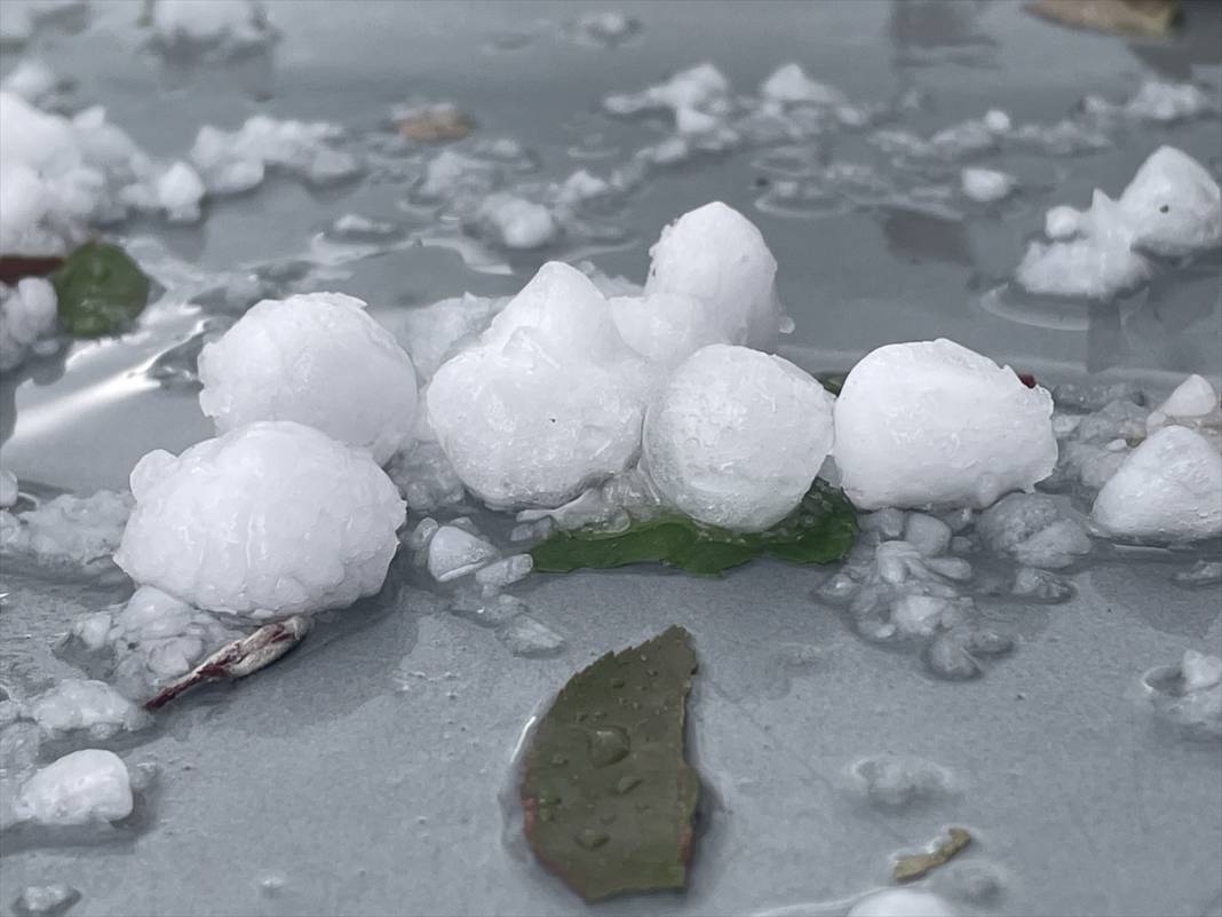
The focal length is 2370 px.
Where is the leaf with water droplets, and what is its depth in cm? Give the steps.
Pixel: (617, 774)
Edges: (593, 899), (642, 645)
Apparent span = √((642 − 593)² + (899 − 645)²) = 259 px
True span ≈ 2.2 cm
Depth = focal length × true span / apparent span = 2370 × 2.2 / 259 = 20.1 cm
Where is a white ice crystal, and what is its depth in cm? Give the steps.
Pixel: (262, 521)
Edges: (127, 526), (401, 521)
Apparent span = √((401 − 127)² + (526 − 521)²) = 274 px
True span ≈ 2.5 cm
Depth = focal length × true span / apparent span = 2370 × 2.5 / 274 = 21.6 cm
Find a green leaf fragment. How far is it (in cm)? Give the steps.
Pixel: (712, 543)
Edges: (533, 555), (856, 526)
Apparent span = √((856 − 533)² + (555 − 526)²) = 324 px
True span ≈ 3.1 cm
Depth = focal length × true span / apparent span = 2370 × 3.1 / 324 = 22.7 cm
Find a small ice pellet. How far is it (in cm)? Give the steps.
Pixel: (77, 790)
Edges: (14, 804), (129, 779)
Apparent span = √((129 − 14)² + (804 − 779)²) = 118 px
True span ≈ 1.0 cm
Depth = focal length × true span / apparent span = 2370 × 1.0 / 118 = 20.1 cm
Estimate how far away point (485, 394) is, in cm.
22.6
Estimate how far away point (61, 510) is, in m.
0.236
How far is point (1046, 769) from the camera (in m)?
0.204
